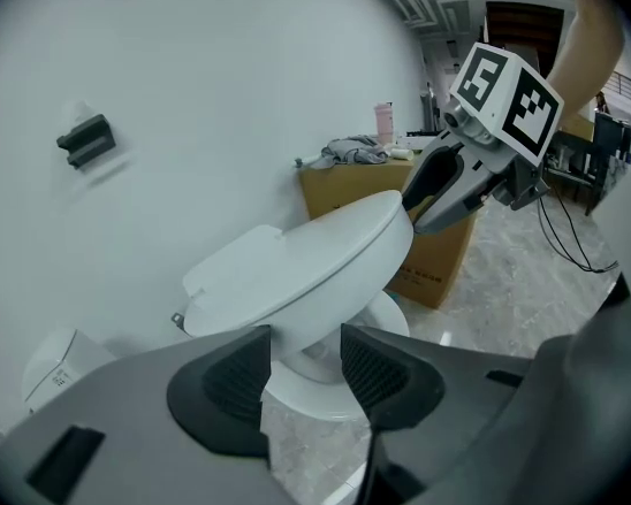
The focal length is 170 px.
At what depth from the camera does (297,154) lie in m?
0.863

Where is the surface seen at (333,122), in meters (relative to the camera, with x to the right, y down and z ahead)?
(0.125, -0.844, 0.959)

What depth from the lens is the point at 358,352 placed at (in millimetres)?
78

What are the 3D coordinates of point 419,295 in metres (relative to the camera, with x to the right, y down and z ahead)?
(0.523, 0.217, 0.797)

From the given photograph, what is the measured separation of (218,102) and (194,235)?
1.849 feet

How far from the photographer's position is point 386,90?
128.0 cm

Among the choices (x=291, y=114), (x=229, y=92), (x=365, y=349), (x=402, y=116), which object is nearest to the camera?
(x=365, y=349)

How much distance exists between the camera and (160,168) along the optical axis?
453 millimetres

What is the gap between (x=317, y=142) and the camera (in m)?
0.923

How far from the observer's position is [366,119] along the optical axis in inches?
46.83

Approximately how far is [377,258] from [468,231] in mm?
642

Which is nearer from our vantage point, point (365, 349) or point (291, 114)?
point (365, 349)

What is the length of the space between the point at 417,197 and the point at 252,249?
53.9 centimetres

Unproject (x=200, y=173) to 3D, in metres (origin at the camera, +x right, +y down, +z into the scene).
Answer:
(-0.453, -0.314, 0.567)

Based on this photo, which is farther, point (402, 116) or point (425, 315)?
point (402, 116)

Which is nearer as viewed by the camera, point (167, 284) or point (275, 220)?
point (167, 284)

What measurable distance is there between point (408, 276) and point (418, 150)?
0.632 m

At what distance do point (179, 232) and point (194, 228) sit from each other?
0.210 feet

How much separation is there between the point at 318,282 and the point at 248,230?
790mm

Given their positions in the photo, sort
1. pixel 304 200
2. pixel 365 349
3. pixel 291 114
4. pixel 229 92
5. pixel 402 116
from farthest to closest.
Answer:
pixel 402 116
pixel 304 200
pixel 291 114
pixel 229 92
pixel 365 349

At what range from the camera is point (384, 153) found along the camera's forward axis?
640 millimetres

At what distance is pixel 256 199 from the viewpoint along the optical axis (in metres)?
0.785

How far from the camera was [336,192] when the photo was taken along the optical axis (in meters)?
0.800
